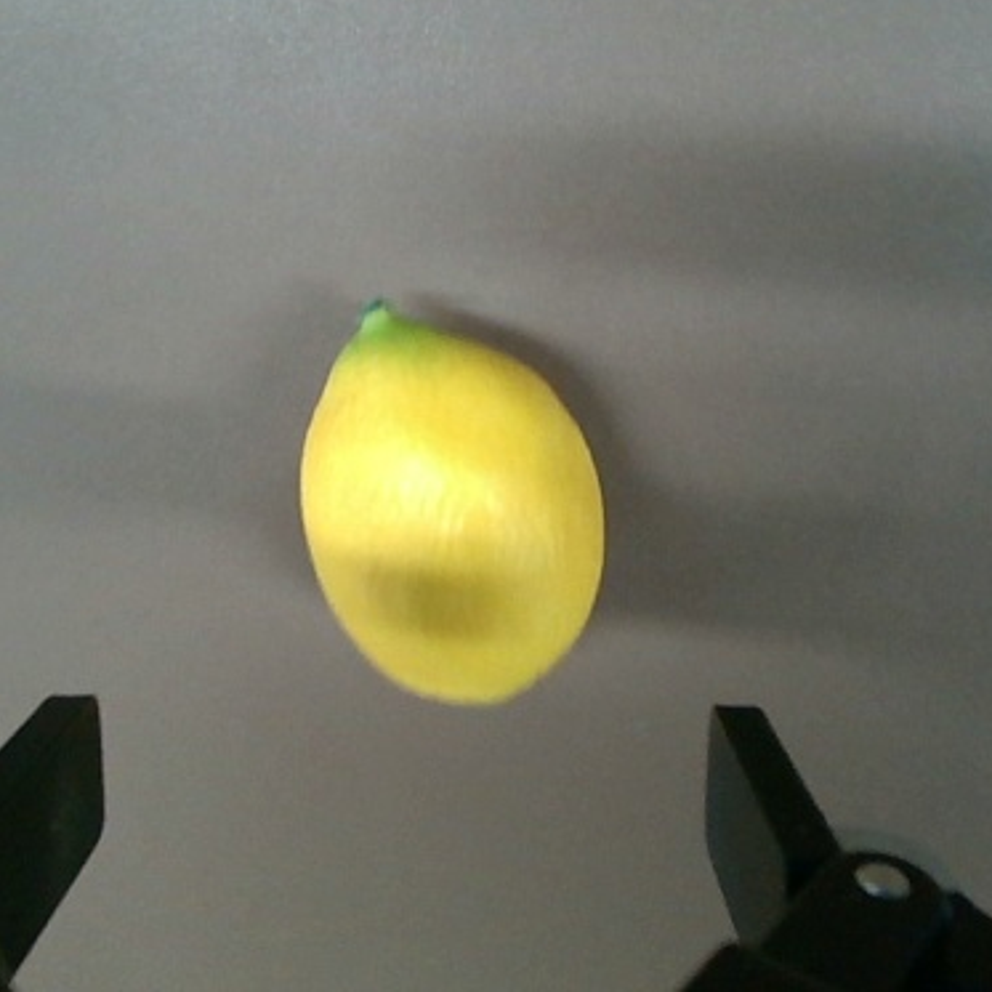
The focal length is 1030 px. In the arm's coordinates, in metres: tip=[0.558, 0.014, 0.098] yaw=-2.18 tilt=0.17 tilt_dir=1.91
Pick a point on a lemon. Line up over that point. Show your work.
Lemon: pixel (453, 506)
Spot straight below the gripper: (442, 623)
Offset right in the picture: about 0.003 m
Offset up in the picture: about 0.024 m
Picture right, in the arm's axes = (cos(yaw), sin(yaw)) = (cos(-2.18), sin(-2.18)) = (-0.572, -0.820)
Picture up, in the arm's axes = (-sin(yaw), cos(yaw)) = (0.820, -0.572)
Move = offset right * picture right + offset up * picture up = 0.003 * (-0.572, -0.820) + 0.024 * (0.820, -0.572) = (0.018, -0.016) m
Target = tip + move = (0.558, 0.014) + (0.018, -0.016) = (0.576, -0.002) m
Length of the move = sqrt(0.018^2 + (-0.016)^2) = 0.024 m
Lined up to begin with (within 0.02 m)? 0.024 >= 0.02, so no
